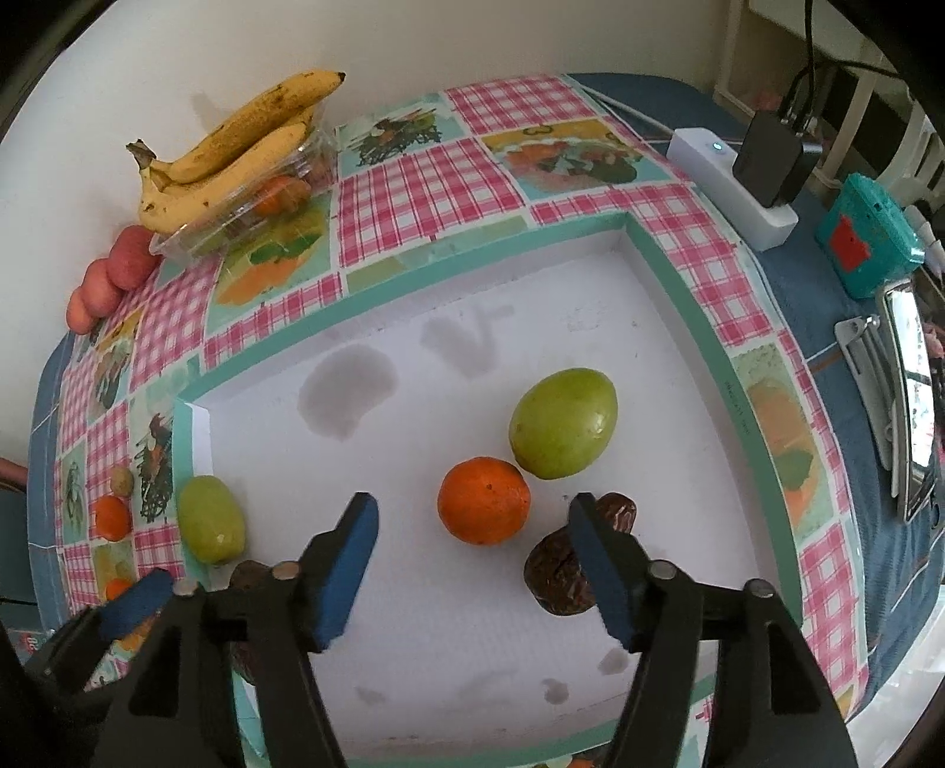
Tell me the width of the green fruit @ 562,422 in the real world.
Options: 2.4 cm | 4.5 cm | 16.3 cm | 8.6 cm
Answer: 4.5 cm
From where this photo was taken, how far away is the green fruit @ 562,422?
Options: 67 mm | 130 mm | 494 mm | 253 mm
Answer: 130 mm
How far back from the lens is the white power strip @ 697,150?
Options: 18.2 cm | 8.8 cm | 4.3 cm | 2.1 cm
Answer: 18.2 cm
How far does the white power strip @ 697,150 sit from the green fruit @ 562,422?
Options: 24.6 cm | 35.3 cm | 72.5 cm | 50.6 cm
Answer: 24.6 cm
